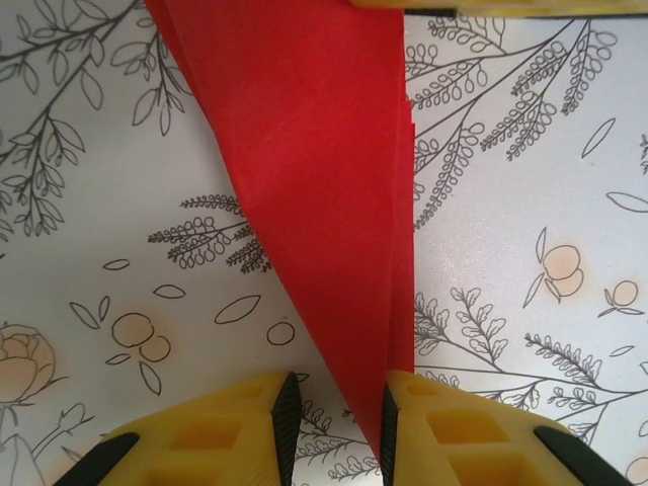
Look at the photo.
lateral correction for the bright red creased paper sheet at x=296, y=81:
0.8 centimetres left.
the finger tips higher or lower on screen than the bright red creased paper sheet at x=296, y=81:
Lower.
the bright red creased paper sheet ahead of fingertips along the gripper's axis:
1.5 centimetres.
